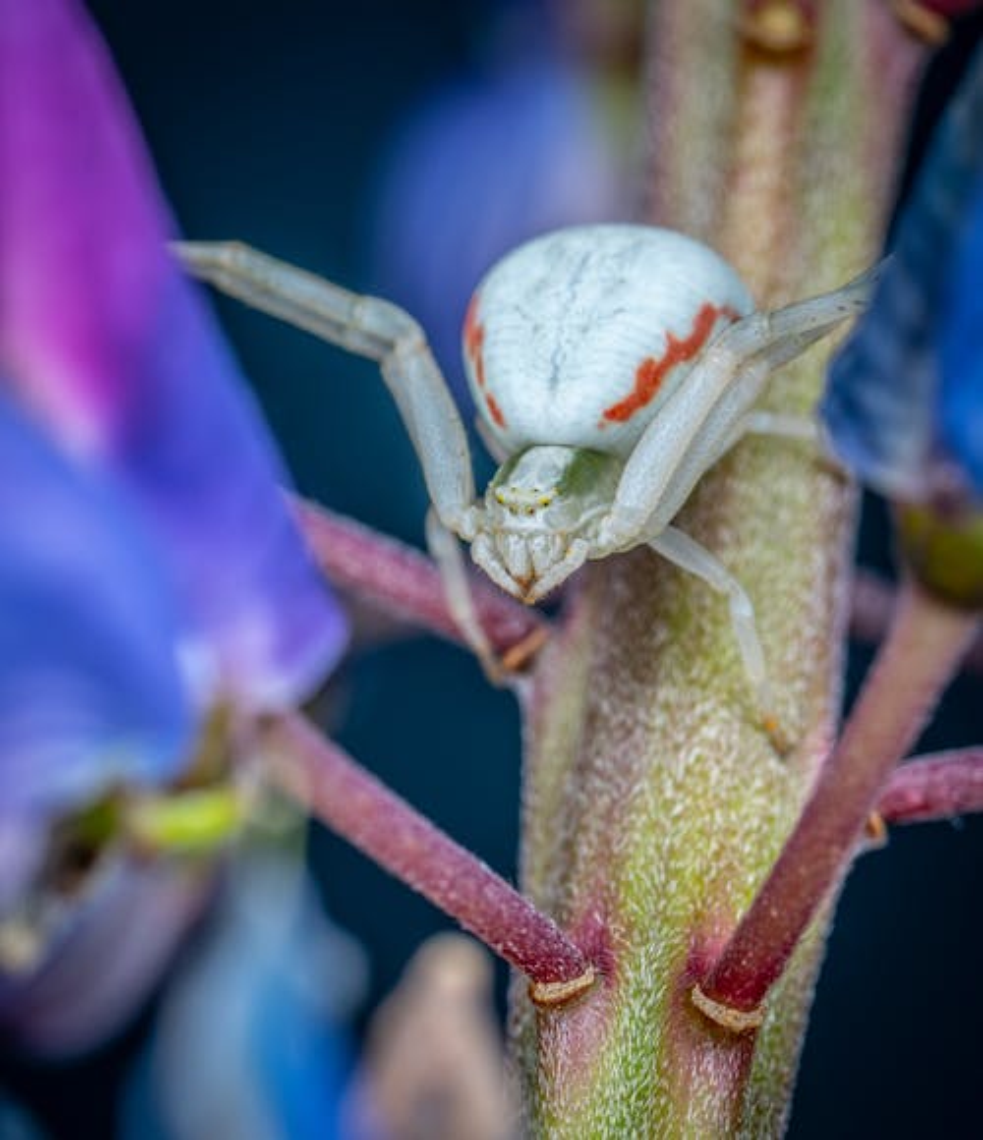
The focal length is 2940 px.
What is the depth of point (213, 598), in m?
0.073
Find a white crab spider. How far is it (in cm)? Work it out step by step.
Pixel: (569, 398)
Endpoints: (185, 262), (810, 433)
Size in pixels = sqrt((810 - 185)**2 + (433 - 262)**2) = 648 px
True size ~ 1.5 cm
Depth = focal length * true size / size in pixels = 2940 * 1.5 / 648 = 6.8 cm
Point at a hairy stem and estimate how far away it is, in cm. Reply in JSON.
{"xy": [417, 854], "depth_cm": 6.3}
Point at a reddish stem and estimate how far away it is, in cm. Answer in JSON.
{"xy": [842, 797], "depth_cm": 5.7}
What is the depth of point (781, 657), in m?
0.066
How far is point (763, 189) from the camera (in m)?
0.071
